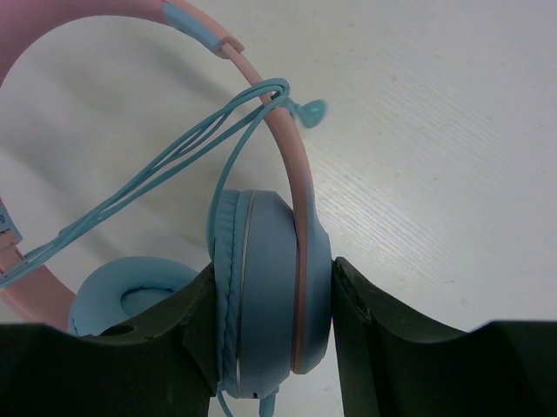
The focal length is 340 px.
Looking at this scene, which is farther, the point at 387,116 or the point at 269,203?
the point at 387,116

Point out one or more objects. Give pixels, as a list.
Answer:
- thin pale blue cable (148, 178)

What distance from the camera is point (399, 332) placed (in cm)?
6.7

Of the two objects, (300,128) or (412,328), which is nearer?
(412,328)

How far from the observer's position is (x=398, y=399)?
0.211 feet

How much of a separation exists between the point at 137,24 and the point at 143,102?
0.06m

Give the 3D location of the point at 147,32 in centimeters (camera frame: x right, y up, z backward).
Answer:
(-11.0, 14.7, -28.3)

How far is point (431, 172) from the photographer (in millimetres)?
295

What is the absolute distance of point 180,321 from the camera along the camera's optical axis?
0.08 metres

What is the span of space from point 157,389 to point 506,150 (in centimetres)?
32.7

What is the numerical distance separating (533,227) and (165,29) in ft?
1.17

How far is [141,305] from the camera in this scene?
6.26 inches

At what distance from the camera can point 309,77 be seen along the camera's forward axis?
287 mm

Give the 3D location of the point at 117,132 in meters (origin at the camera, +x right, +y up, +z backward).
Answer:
(-0.138, 0.066, -0.292)

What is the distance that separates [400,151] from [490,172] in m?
0.08

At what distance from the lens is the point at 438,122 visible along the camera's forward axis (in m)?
0.29

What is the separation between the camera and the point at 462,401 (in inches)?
1.79

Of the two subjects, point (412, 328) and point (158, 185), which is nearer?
point (412, 328)
